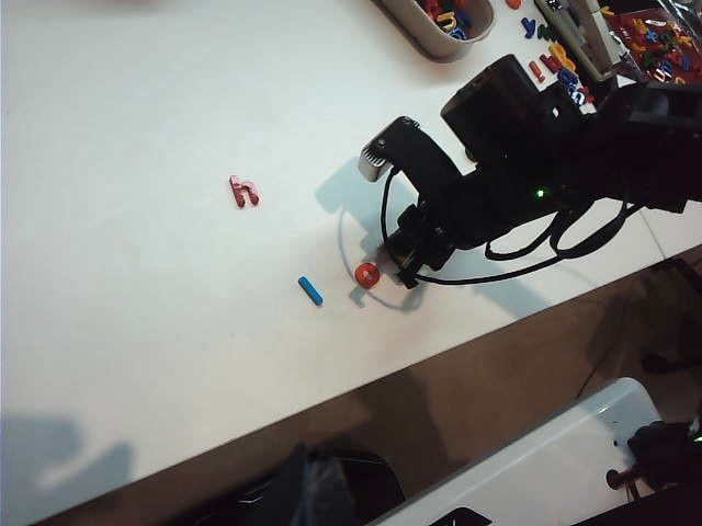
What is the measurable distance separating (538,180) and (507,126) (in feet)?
0.14

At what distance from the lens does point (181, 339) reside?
0.42m

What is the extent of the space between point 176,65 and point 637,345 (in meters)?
1.55

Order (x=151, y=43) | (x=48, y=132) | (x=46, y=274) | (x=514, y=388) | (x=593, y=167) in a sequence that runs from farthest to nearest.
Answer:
1. (x=514, y=388)
2. (x=151, y=43)
3. (x=48, y=132)
4. (x=46, y=274)
5. (x=593, y=167)

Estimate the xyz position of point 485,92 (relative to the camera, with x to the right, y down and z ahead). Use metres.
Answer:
(0.081, -0.111, 0.323)

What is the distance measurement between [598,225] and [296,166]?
0.39 metres

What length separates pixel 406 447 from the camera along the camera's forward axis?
3.903 feet

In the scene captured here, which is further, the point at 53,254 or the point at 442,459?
the point at 442,459

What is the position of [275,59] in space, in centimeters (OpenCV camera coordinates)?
(-9.2, -22.4, 54.6)

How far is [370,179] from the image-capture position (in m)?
0.43

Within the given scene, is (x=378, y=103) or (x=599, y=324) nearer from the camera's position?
(x=378, y=103)

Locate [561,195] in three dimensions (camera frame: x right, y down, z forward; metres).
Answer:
(0.134, -0.046, 0.333)

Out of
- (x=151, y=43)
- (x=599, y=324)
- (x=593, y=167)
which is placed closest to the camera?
(x=593, y=167)

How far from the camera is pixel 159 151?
0.46m

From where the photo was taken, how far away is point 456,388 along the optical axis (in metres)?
1.29

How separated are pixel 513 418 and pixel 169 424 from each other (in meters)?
1.11

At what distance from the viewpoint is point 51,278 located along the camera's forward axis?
39.8 centimetres

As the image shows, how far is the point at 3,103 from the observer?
0.43m

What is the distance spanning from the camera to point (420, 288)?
0.52 m

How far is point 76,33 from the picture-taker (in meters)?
0.47

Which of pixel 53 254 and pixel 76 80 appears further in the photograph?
pixel 76 80

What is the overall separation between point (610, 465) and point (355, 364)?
1.017 ft

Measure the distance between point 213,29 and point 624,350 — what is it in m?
1.48
